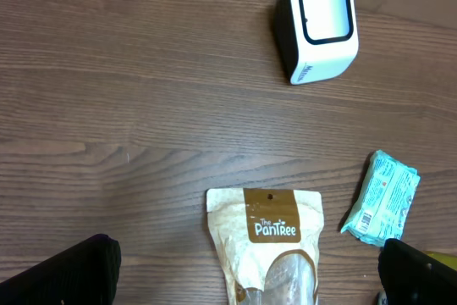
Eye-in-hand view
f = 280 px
If I'm the end effector, what's the offset to the white barcode scanner from my fingertips? Reply in plain English. 8.1 centimeters right, 6.9 centimeters up and 29.3 centimeters forward, relative to the hand.
Left/right offset of the tan snack pouch seen at column 266, row 221 with respect to the end effector? Tell me briefly. Estimate: 2.2 centimeters right.
Would a 10 centimeters advance of the TCP along its approach vector fall short of the tan snack pouch seen at column 266, row 221? yes
